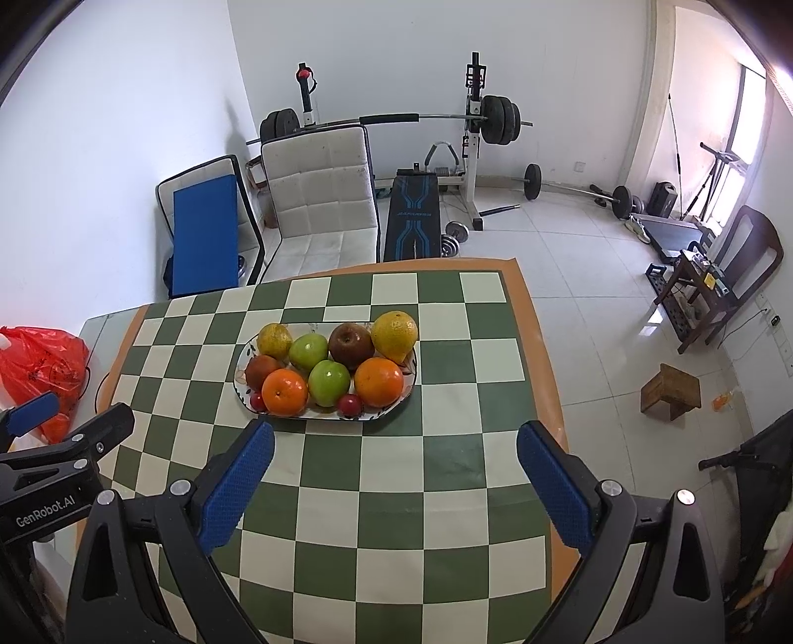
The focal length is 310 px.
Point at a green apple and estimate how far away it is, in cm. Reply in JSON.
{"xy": [328, 381], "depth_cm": 38.7}
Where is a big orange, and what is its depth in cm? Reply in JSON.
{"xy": [378, 379], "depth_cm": 38.0}
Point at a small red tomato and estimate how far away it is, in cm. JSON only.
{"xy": [257, 403], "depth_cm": 38.7}
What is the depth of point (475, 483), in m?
0.350
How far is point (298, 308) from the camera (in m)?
0.537
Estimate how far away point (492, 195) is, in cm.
211.0
